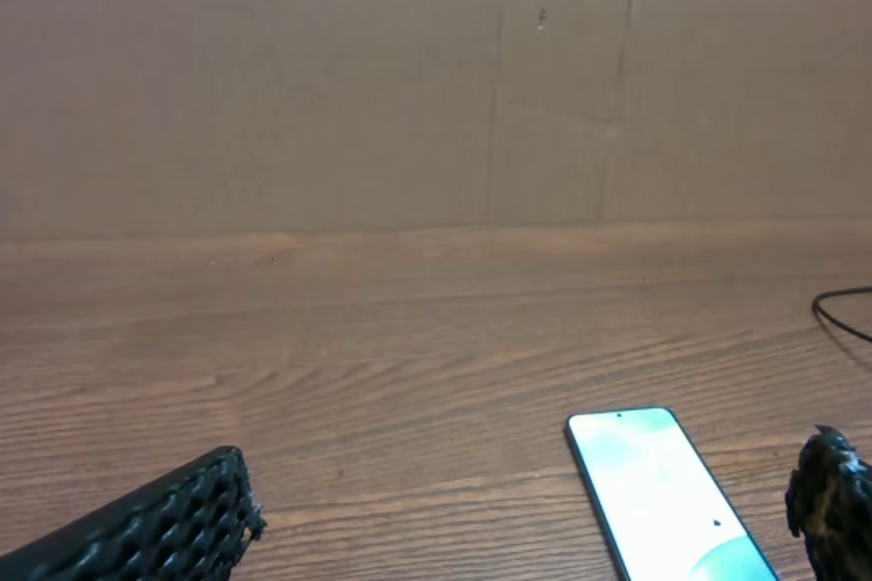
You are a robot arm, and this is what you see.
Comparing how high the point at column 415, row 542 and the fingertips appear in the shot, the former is lower.
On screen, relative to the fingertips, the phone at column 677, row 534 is lower.
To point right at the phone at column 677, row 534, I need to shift 90 millimeters right and 166 millimeters down.
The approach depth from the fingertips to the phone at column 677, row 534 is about 122 millimeters.
